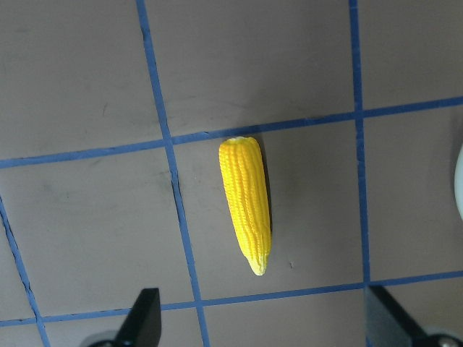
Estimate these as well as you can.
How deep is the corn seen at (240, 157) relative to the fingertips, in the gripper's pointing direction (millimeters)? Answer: 228 mm along the approach axis.
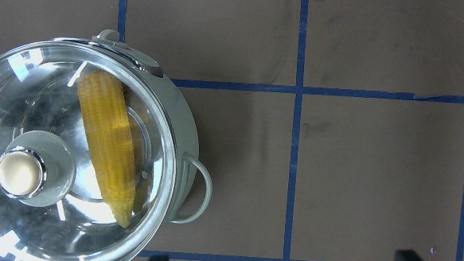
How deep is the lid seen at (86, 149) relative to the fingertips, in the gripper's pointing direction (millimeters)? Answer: 261 mm along the approach axis.
